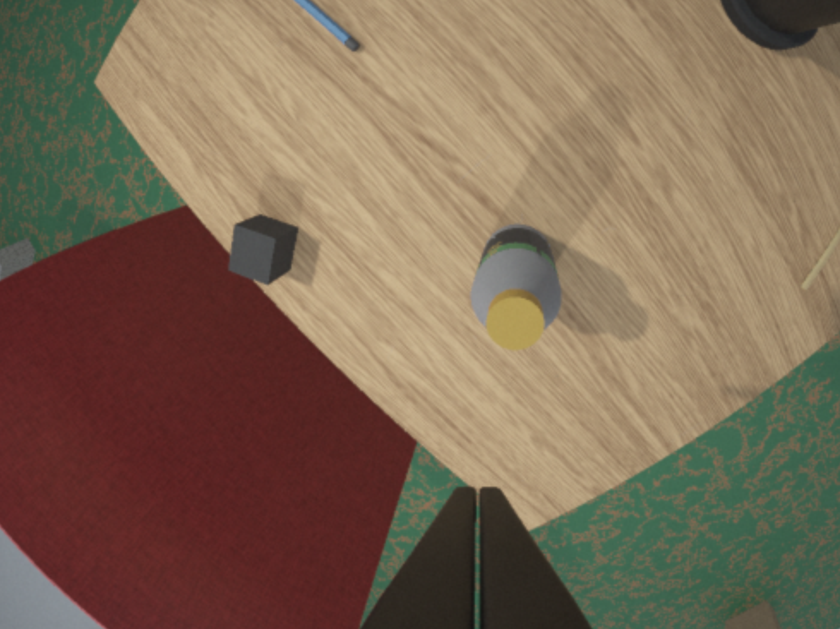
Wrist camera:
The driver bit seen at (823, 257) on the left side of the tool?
No
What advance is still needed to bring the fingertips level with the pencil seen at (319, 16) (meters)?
Estimated 0.181 meters.
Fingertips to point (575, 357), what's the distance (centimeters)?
That's about 26.6 centimeters.
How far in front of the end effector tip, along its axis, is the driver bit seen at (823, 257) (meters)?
Around 0.198 meters forward.
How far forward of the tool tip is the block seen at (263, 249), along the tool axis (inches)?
Something like 8.1 inches.
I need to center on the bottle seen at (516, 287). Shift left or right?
Going by the photo, right.
